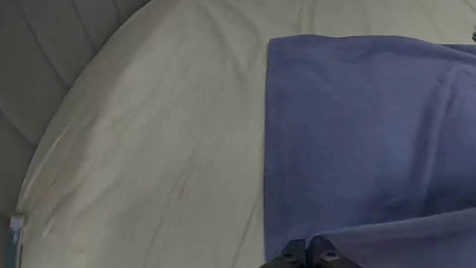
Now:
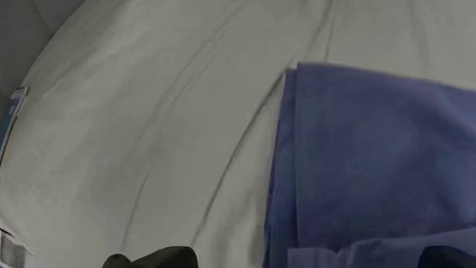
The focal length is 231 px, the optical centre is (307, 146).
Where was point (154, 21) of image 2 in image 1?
[118, 171]
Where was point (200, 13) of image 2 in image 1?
[155, 164]
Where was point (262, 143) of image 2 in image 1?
out of view
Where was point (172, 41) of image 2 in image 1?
[137, 204]
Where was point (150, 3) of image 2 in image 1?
[112, 141]
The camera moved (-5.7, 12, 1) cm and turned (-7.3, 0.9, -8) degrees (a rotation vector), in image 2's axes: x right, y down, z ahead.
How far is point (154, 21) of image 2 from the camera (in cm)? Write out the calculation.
Match in image 1: (118, 171)
Lens distortion: too large to triangulate
Depth by eye ≈ 21.2 cm
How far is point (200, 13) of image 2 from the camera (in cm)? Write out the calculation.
Match in image 1: (155, 164)
Lens distortion: too large to triangulate
Depth by eye ≈ 21.9 cm
